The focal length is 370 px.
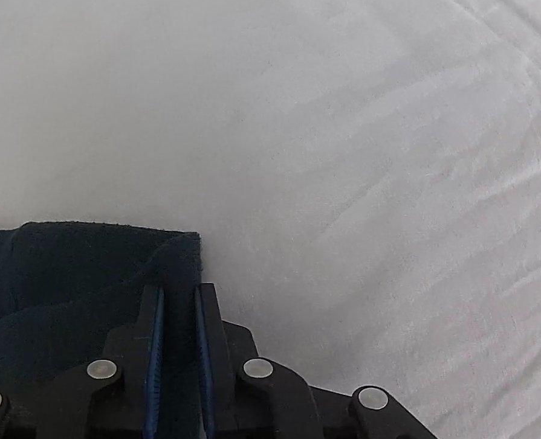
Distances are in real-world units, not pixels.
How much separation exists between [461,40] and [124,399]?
0.764 feet

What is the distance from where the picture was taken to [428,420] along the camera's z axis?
4.31 inches

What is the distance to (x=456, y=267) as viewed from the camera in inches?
5.18

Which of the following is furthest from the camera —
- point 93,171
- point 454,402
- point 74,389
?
point 93,171

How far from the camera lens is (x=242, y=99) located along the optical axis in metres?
0.18

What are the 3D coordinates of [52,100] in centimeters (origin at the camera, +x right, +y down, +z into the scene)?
(-14.6, -8.3, 21.3)

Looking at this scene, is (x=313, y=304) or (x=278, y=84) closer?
(x=313, y=304)

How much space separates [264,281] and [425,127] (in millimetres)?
102

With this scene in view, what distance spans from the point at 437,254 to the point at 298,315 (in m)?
0.06

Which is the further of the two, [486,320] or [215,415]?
[486,320]

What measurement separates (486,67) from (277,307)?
16.9 cm

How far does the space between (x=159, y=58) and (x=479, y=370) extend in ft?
0.77

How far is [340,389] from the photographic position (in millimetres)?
120

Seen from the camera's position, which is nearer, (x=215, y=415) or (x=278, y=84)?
(x=215, y=415)

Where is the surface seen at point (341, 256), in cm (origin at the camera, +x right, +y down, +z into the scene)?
(2.8, 1.4, 14.2)

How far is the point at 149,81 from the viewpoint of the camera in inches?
7.99

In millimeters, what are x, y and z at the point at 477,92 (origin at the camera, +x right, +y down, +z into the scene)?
(111, -62, 164)

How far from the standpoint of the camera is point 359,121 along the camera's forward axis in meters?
0.17

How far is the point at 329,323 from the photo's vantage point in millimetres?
131

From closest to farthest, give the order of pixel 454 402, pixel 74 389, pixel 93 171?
1. pixel 74 389
2. pixel 454 402
3. pixel 93 171

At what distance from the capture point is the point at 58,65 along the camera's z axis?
9.15 inches

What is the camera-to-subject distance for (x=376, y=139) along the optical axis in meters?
0.16

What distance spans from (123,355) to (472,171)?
0.498ft
